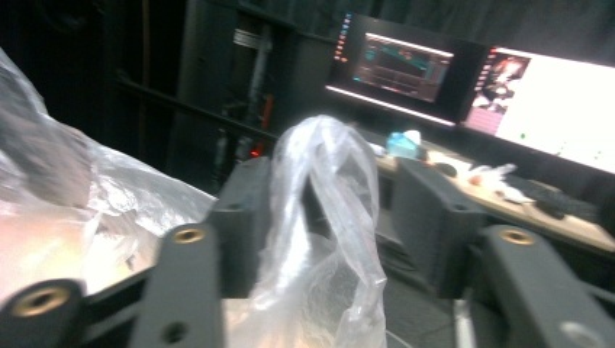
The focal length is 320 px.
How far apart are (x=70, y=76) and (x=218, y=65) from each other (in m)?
0.580

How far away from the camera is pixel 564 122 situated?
3.780 ft

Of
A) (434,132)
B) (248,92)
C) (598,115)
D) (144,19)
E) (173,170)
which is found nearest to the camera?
(598,115)

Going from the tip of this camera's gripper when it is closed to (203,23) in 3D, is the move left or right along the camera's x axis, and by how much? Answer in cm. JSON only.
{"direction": "left", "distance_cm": 45.4}

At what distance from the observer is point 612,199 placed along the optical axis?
148.7 cm

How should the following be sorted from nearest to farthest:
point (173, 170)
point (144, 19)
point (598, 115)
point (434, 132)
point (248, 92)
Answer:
point (598, 115) → point (144, 19) → point (173, 170) → point (434, 132) → point (248, 92)

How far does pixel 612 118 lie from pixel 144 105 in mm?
1768

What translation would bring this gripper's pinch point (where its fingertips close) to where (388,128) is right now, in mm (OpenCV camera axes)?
(440, -259, 1632)

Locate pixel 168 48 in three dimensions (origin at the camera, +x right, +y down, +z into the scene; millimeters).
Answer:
(-564, -513, 1283)

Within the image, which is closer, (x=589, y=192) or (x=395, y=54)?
(x=395, y=54)

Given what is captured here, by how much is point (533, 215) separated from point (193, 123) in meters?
1.364

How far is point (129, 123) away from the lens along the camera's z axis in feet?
4.539

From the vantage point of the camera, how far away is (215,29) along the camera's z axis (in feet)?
4.545

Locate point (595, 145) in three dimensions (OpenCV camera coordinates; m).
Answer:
(1.025, -0.100, 1.112)

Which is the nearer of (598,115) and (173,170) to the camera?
(598,115)

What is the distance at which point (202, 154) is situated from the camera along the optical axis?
1.565 m

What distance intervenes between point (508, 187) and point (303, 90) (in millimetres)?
1226

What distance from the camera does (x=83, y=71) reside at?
127.6cm

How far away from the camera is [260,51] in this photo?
189.1 centimetres

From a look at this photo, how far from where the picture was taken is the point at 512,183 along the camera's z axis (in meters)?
1.166

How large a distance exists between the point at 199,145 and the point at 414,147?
0.985m

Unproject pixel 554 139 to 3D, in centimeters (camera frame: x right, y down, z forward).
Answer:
(93.3, -12.8, 117.7)

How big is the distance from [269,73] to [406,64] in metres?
0.904

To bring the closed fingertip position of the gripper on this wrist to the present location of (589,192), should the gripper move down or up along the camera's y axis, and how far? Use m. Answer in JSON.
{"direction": "down", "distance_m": 0.082}

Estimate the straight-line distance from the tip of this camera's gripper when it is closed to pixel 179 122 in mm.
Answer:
1396

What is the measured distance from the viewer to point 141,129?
137.9cm
